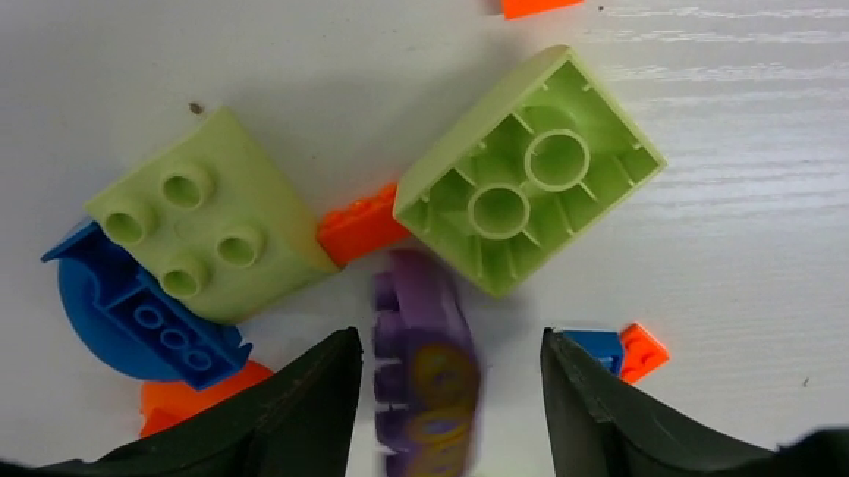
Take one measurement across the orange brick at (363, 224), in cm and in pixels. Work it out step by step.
Real size ≈ 1.3 cm
Endpoints: (352, 202), (376, 249)
Apparent size = √((376 - 352)² + (249 - 202)²) = 53 px
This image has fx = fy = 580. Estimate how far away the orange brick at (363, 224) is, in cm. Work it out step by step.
Distance from the camera = focal length · real size / apparent size = 580 · 1.3 / 53 = 14.2 cm
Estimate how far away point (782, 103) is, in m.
0.130
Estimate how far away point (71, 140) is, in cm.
13.0
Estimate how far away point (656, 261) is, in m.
0.153
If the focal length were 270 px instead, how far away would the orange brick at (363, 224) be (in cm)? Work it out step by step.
Distance from the camera = focal length · real size / apparent size = 270 · 1.3 / 53 = 6.6 cm
